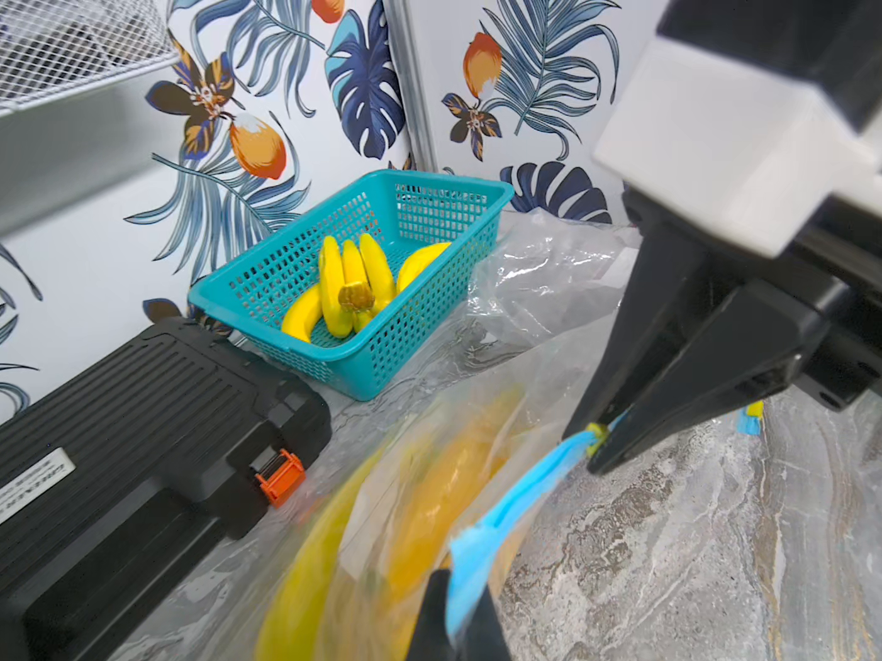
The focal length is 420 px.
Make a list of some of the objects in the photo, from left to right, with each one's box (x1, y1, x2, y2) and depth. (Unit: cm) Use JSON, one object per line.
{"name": "teal plastic basket", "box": [189, 170, 513, 401], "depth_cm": 68.4}
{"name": "yellow banana", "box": [281, 284, 322, 343], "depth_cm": 53.7}
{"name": "yellow banana", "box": [319, 236, 353, 338], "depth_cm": 51.3}
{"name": "yellow banana", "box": [339, 240, 374, 314], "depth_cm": 45.9}
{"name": "yellow banana", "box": [359, 234, 396, 314], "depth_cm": 56.0}
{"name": "yellow banana", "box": [397, 242, 450, 292], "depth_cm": 52.5}
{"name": "clear plastic bag", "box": [467, 209, 641, 348], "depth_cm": 44.7}

